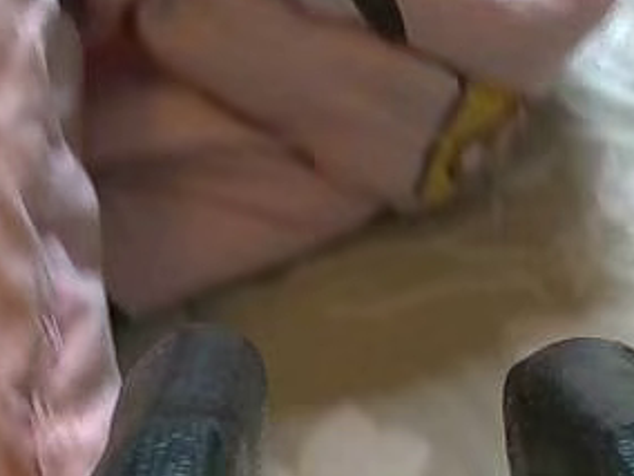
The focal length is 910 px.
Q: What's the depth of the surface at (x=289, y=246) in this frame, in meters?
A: approx. 0.305 meters
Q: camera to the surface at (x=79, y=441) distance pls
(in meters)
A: approx. 0.212 meters
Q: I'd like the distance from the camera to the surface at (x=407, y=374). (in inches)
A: approx. 11.7 inches
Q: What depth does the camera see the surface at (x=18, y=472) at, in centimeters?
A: approx. 20.9 centimeters
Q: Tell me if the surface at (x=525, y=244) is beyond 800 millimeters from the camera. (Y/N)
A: N
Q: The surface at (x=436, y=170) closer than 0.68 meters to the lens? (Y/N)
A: Y
